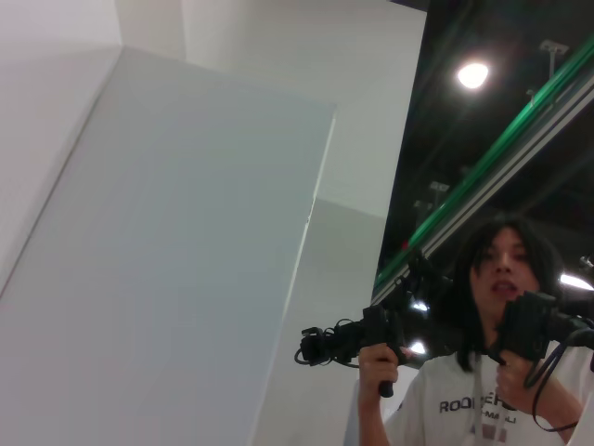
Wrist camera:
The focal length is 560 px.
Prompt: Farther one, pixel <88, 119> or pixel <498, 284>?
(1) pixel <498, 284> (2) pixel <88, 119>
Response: 1

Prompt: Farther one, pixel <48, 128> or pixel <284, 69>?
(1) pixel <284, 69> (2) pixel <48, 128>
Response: 1

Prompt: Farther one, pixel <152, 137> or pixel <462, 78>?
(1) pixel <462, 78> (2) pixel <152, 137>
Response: 1

